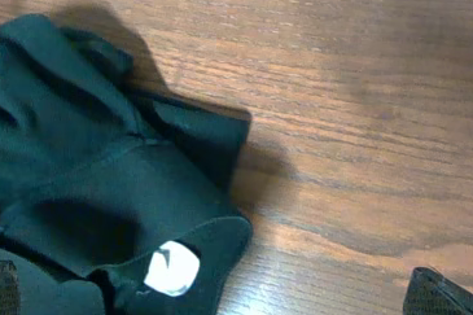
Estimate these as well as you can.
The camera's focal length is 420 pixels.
Prompt: By how much, and which way, is the black fabric near (79,166) off to the side of the gripper in cm?
Response: 8.8 centimeters left

Prompt: do i go right to grab the small white tag near (174,262)?
Response: No

